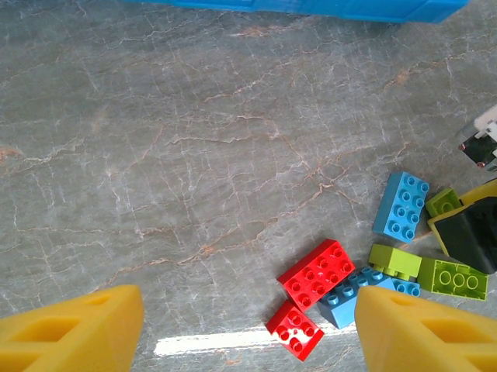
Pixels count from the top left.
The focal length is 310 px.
- If a vertical line is drawn on the image halfway between the small red studded plastic brick at 314,275 and the light blue brick at 402,201, is the light blue brick at 402,201 to its right or left?
- right
- For someone facing the camera, would it be right to tell them the small red studded plastic brick at 314,275 is on their left compared to the light blue brick at 402,201?
- no
- Is the green brick at 392,261 more or less of a hazard to an arm working on the left side of the view than to one on the right?
- less
